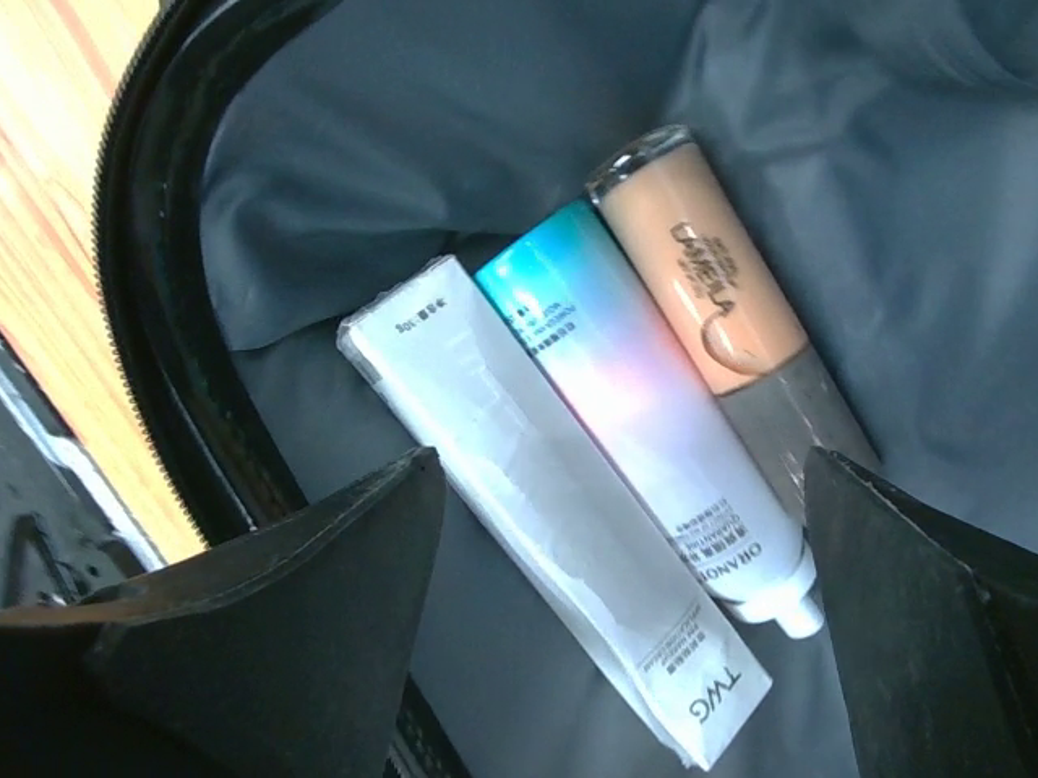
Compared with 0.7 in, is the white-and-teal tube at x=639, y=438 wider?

yes

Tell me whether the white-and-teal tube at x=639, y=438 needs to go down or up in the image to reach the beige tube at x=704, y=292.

up

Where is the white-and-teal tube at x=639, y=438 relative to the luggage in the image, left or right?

left

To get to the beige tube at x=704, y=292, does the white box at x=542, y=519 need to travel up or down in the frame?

up

